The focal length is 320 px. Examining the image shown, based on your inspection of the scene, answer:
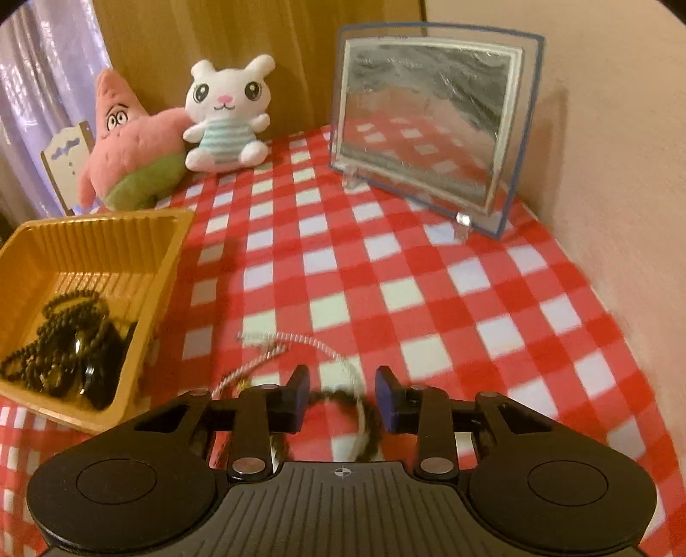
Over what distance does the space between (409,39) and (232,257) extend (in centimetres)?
26.2

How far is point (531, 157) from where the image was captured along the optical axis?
9.89 inches

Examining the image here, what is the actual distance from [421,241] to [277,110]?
1.153ft

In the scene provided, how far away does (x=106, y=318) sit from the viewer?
22.4 centimetres

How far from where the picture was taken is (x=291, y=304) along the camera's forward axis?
0.791ft

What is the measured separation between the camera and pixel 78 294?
25.5 cm

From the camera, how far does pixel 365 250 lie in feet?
0.872

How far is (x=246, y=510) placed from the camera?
0.044 m

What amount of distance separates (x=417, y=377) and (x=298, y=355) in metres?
0.079

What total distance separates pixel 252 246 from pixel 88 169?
0.335 meters

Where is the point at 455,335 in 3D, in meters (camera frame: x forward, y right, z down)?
(0.199, 0.073, 0.026)

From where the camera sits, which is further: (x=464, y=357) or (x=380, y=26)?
(x=380, y=26)

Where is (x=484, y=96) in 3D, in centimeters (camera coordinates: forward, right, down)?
(19.1, 10.6, -15.0)

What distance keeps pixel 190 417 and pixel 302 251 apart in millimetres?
218

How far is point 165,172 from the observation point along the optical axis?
1.277ft

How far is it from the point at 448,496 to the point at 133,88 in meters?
0.593

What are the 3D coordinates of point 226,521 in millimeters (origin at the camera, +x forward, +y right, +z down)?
(40, -19, 37)

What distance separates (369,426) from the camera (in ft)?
0.561

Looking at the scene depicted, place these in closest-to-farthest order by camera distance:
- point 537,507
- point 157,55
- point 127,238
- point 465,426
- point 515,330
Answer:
1. point 537,507
2. point 465,426
3. point 515,330
4. point 127,238
5. point 157,55

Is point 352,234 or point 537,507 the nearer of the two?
point 537,507

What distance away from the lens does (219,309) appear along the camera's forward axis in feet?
0.825

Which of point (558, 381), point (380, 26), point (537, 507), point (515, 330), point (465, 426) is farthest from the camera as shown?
point (380, 26)

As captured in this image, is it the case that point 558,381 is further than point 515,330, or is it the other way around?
point 515,330
